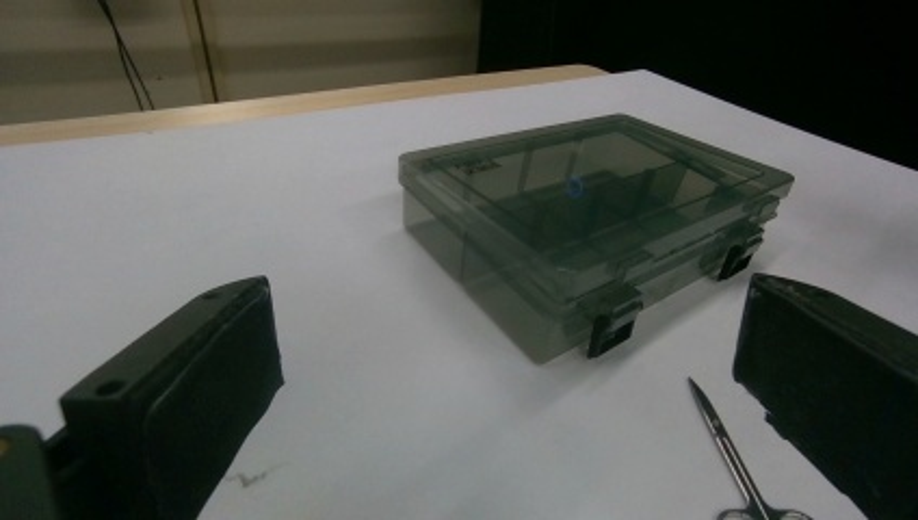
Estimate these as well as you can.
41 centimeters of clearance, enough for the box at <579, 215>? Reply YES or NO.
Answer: YES
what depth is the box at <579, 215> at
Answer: The depth is 28.1 centimeters.
